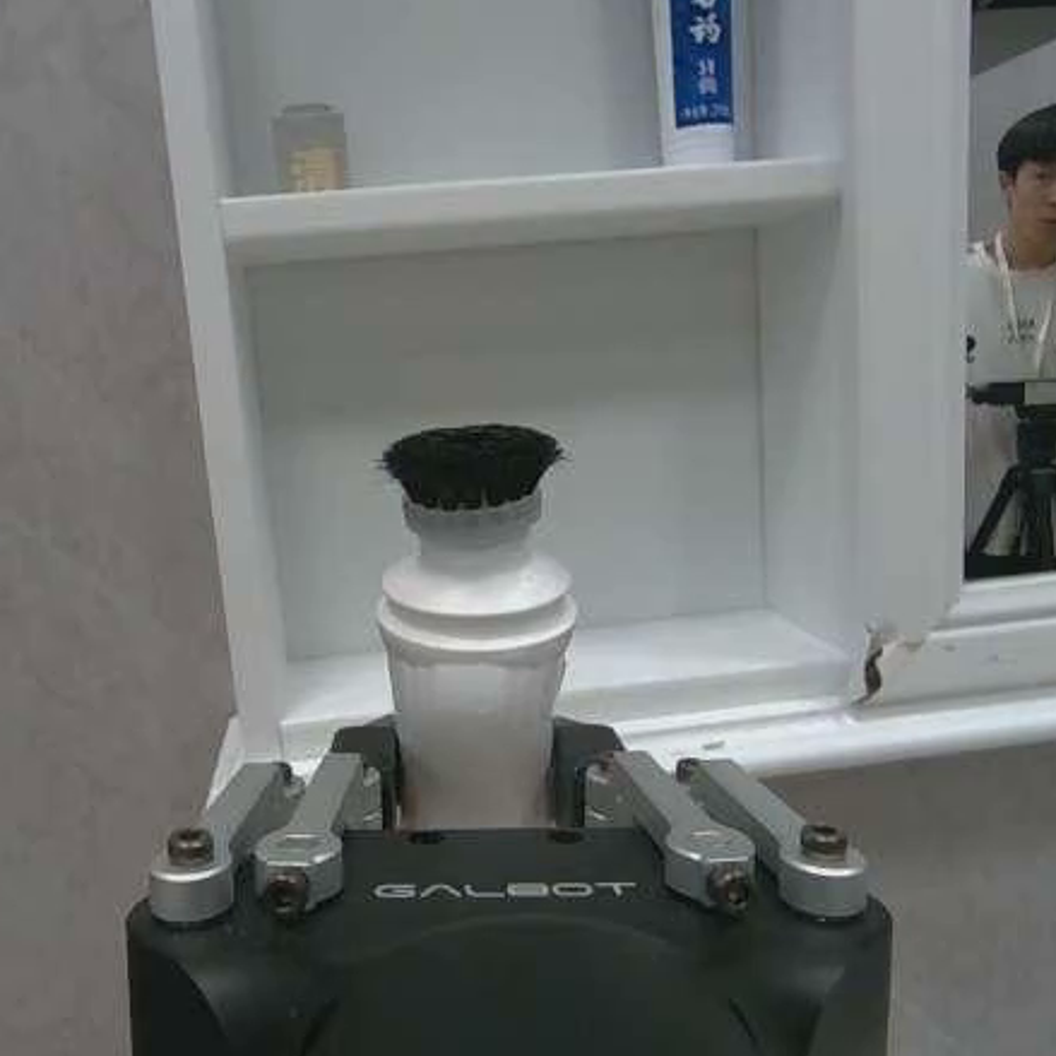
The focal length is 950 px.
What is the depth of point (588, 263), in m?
0.468
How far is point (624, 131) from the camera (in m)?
0.458
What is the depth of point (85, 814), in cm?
49.8
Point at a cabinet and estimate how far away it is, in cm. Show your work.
Position in the image: (518, 208)
Endpoints: (193, 353), (958, 353)
Size in the image = 958 − 193 = 765 px
True size ≈ 31.0 cm
Distance from the camera = focal length × true size ÷ size in the image = 950 × 31.0 ÷ 765 = 38.5 cm
